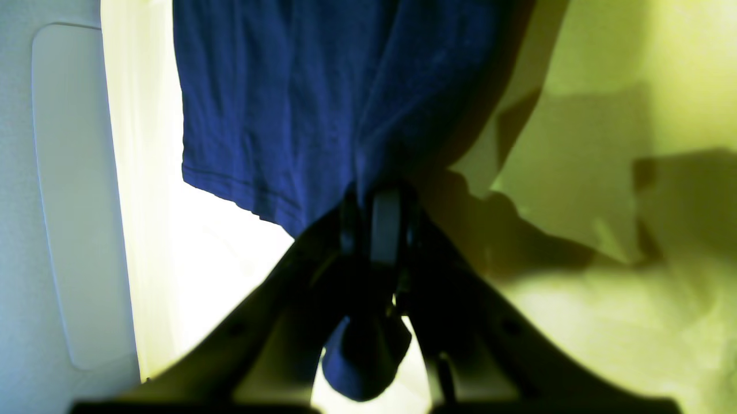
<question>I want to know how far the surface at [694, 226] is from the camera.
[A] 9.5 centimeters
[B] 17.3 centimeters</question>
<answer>A</answer>
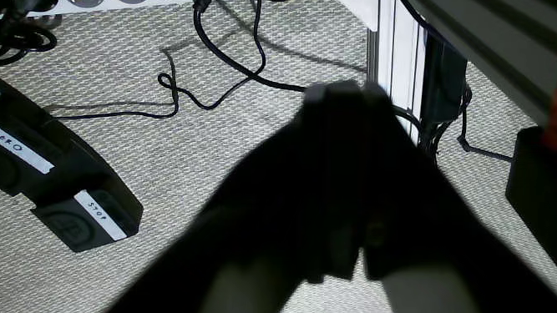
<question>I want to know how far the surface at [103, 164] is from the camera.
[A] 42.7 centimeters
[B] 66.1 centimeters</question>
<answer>B</answer>
